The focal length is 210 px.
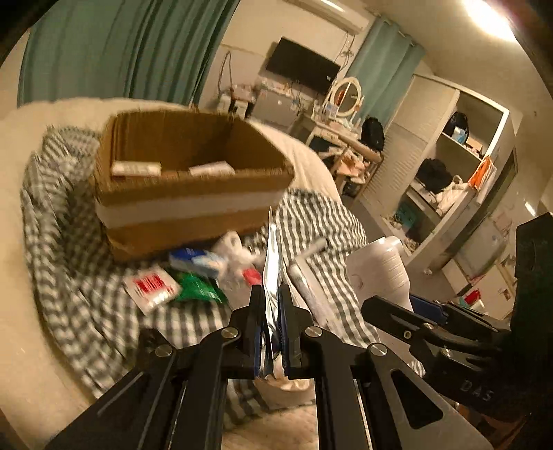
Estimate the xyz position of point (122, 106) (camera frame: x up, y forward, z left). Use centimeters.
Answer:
(43.0, 48.0, 48.1)

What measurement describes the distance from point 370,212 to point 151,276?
266.7cm

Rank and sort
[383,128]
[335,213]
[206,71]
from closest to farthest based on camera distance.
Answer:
[335,213] → [206,71] → [383,128]

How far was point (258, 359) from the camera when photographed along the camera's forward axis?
0.071 metres

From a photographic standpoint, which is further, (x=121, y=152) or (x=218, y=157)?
(x=218, y=157)

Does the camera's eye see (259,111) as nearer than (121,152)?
No

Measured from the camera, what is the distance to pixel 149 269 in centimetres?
26.7

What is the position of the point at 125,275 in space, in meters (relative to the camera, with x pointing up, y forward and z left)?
(-0.053, 0.243, 0.197)

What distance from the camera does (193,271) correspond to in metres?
0.265

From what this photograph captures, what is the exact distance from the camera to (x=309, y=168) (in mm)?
614

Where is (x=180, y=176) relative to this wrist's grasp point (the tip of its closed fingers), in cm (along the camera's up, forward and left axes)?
(9.9, 7.4, 9.2)

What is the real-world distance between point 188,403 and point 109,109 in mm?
765

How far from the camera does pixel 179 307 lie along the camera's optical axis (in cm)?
24.7

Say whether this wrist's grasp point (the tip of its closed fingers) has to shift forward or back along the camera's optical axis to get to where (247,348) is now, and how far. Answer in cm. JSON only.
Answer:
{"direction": "back", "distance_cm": 5.6}

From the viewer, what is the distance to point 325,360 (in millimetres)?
64

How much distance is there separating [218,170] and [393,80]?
285.5 cm

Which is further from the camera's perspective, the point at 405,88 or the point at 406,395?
the point at 405,88

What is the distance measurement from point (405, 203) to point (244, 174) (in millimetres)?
2577

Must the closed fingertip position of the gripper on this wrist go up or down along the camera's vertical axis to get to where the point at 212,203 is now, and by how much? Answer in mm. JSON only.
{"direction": "up", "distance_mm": 77}

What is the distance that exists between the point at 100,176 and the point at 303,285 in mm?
329

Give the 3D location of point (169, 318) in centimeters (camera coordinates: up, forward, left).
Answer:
(-10.0, 22.9, 12.2)

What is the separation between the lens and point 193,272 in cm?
26.5

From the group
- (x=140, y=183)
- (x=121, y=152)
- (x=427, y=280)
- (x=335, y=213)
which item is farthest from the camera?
(x=427, y=280)

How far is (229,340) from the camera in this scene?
0.248 ft

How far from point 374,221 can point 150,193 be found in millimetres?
2597

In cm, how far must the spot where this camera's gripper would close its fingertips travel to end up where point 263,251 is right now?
25.8

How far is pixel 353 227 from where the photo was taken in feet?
1.764
